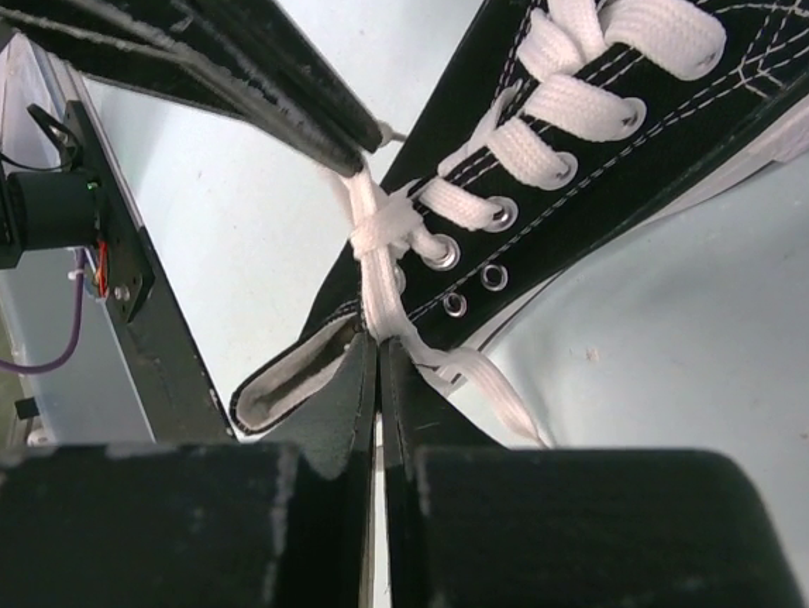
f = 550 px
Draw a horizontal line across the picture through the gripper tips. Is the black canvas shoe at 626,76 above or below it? above
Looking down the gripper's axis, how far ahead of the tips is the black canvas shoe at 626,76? about 0.016 m
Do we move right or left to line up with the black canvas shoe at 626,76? right
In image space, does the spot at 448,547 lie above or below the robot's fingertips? below
